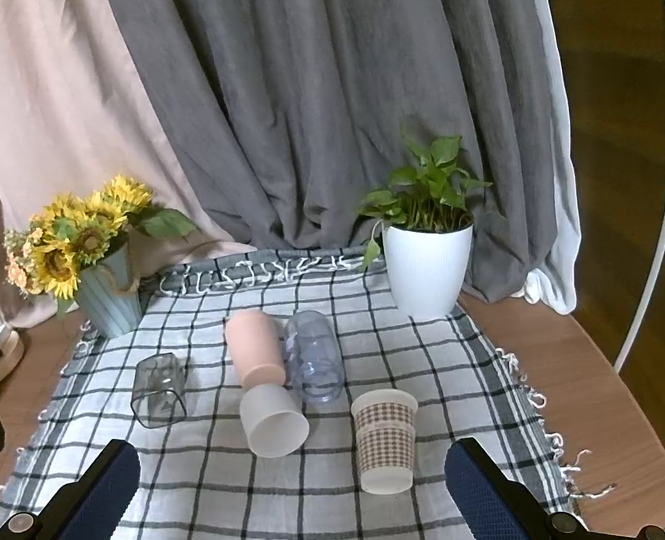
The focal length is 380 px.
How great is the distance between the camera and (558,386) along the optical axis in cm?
44.2

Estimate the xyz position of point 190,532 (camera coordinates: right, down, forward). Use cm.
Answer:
(-13.9, 26.1, 29.4)

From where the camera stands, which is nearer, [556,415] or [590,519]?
[590,519]

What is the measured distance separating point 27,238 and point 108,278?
0.160m

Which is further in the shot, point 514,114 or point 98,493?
point 514,114

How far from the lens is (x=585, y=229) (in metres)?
0.519

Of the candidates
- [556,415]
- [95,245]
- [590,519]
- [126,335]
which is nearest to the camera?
[590,519]

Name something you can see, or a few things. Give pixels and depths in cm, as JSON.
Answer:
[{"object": "brown-checked paper cup", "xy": [385, 441], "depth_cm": 33.1}]

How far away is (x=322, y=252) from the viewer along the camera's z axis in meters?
0.731

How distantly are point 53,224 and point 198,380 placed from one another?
33.3 cm

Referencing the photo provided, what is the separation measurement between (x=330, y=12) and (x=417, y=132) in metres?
0.251

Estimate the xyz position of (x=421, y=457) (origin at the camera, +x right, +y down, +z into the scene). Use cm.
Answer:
(10.1, 19.8, 36.9)

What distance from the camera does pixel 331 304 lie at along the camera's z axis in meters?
0.645

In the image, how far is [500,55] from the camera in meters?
0.441

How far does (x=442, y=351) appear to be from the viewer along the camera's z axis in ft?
1.698

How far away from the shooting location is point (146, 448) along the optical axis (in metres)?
0.392

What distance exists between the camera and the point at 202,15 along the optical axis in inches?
19.14

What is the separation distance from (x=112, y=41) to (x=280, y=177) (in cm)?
42.9
